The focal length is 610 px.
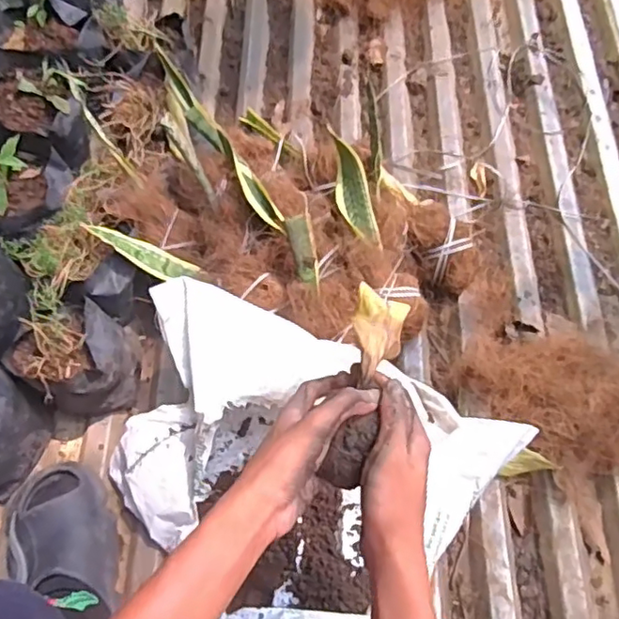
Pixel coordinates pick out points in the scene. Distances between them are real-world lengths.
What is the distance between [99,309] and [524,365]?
53.0 cm

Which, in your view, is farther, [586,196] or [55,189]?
[586,196]

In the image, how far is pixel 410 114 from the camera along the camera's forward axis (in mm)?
1037

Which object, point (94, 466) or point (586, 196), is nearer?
point (94, 466)

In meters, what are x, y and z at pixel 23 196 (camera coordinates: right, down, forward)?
(-0.378, -0.144, 0.820)

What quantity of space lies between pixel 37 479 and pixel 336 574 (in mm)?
372

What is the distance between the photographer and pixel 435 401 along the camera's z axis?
682 millimetres

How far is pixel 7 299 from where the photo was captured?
0.744m

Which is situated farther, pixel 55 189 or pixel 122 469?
pixel 55 189

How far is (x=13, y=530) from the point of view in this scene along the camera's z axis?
2.248 ft

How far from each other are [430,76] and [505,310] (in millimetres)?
461

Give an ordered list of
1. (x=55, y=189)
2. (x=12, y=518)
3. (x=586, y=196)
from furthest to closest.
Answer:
(x=586, y=196)
(x=55, y=189)
(x=12, y=518)

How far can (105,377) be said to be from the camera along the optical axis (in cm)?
71.8

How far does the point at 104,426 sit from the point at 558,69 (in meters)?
0.937

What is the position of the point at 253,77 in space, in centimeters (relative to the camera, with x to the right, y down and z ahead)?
(-9.6, -38.8, 106.4)

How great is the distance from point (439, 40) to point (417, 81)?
10.5cm

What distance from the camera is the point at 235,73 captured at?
108.6 cm

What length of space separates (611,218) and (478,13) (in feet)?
1.525

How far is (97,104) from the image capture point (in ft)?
3.044

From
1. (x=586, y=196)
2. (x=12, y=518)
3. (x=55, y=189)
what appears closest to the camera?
(x=12, y=518)

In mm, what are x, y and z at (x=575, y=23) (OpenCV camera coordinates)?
(477, -506, 1128)

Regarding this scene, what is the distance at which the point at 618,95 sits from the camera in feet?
3.433

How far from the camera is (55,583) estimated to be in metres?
0.623
